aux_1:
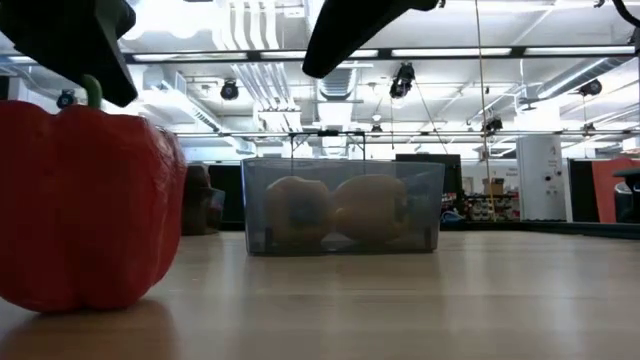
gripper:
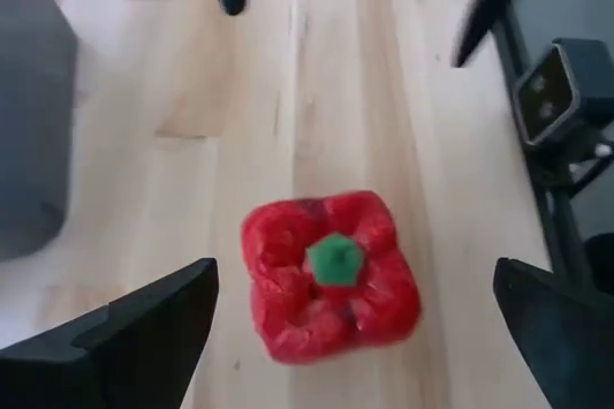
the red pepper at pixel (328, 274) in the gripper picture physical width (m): 0.058
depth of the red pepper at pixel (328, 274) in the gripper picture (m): 0.136
